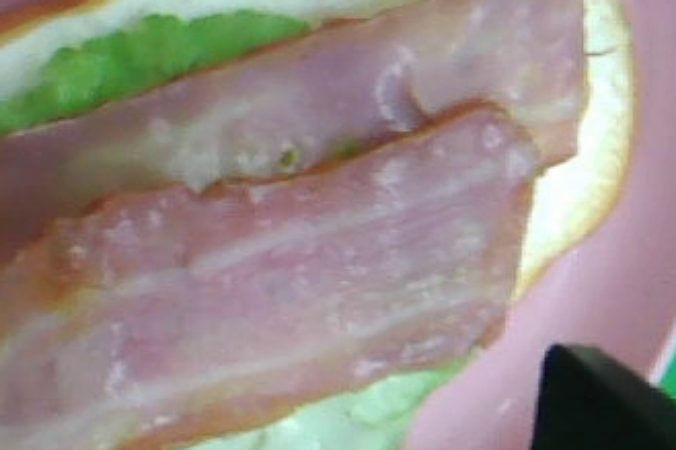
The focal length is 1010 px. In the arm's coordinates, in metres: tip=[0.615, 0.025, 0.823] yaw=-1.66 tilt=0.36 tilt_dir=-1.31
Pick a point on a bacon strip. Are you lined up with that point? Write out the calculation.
Bacon strip: at (169, 319)
Where the gripper would land: (128, 304)
Gap right in the picture ≈ 0.007 m
Gap up in the picture ≈ -0.004 m
Picture right, in the arm's axes = (cos(yaw), sin(yaw)) = (cos(-1.66), sin(-1.66)) = (-0.089, -0.996)
Picture up, in the arm's axes = (-sin(yaw), cos(yaw)) = (0.996, -0.089)
Move = gap right · picture right + gap up · picture up = 0.007 · (-0.089, -0.996) + (-0.004) · (0.996, -0.089) = (-0.005, -0.007) m
Goal = tip + move = (0.615, 0.025) + (-0.005, -0.007) = (0.610, 0.018) m
Distance to move = √((-0.005)² + (-0.007)²) = 0.009 m
Lined up (within 0.02 m)? 0.009 < 0.02, so yes
